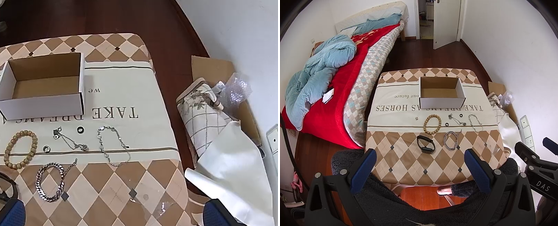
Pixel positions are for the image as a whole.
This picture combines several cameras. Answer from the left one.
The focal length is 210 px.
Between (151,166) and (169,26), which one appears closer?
(151,166)

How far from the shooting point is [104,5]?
1.571 meters

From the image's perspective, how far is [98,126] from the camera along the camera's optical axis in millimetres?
423

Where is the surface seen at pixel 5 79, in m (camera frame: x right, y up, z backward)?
(-0.288, 0.083, -0.398)

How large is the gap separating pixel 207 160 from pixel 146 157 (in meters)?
0.395

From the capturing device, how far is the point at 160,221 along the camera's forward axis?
1.101 ft

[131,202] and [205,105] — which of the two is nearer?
[131,202]

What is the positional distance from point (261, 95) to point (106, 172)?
0.746m

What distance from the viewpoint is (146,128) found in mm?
438

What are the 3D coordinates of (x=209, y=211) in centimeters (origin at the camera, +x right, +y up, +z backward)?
(3.9, -5.0, -9.9)

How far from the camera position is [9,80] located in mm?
420

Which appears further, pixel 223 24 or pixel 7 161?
pixel 223 24

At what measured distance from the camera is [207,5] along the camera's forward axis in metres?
1.162

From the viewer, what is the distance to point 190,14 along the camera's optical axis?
4.662ft

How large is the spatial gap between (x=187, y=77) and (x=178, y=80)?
75 millimetres

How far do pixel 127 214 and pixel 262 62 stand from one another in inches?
31.66

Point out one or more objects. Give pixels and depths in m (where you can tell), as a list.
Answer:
- empty white cardboard box (44, 103): 0.377 m
- thick silver chain bracelet (50, 181)
- black watch band (1, 189)
- thin silver chain (113, 145)
- wooden bead bracelet (21, 149)

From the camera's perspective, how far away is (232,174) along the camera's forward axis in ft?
2.217
